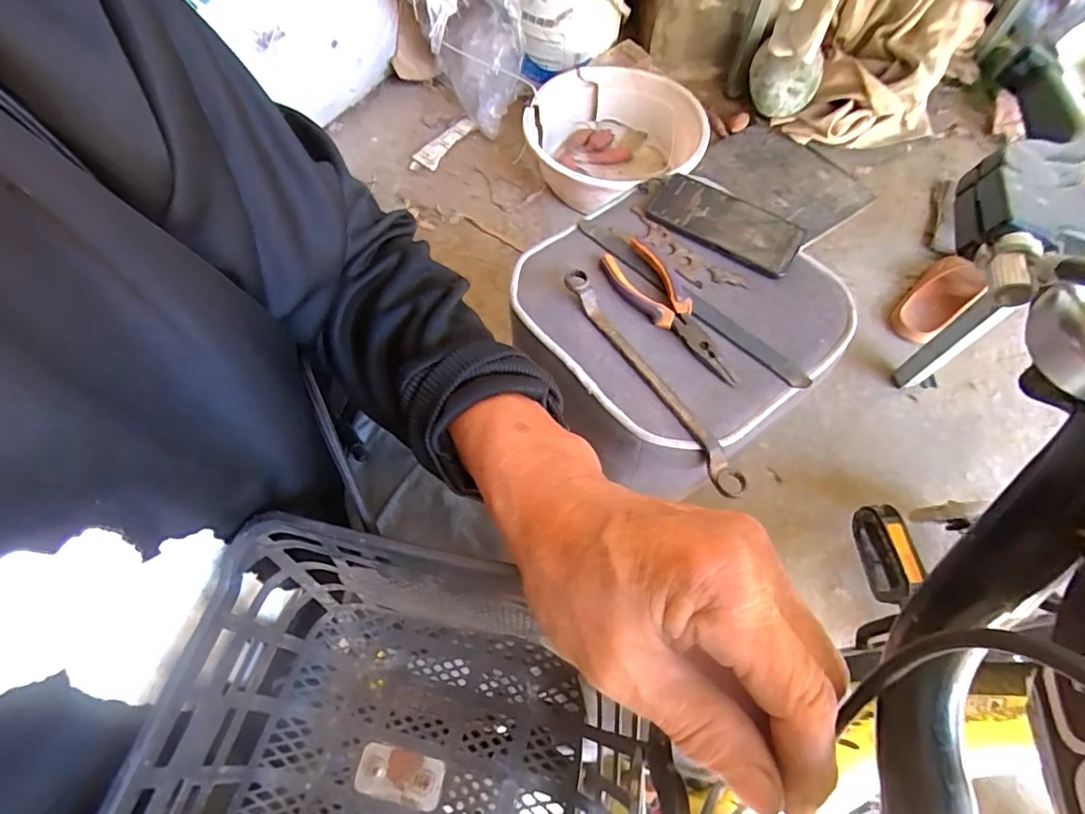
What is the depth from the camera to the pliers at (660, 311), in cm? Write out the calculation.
Opposite edges: (599, 263), (733, 377)
Physical size parallel to the image plane ≈ 17.6 cm
Size in the image = √((733 - 599)² + (377 - 263)²) = 176 px
Focal length ≈ 520 px
Distance = focal length · physical size / size in the image = 520 · 17.6 / 176 = 52.0 cm
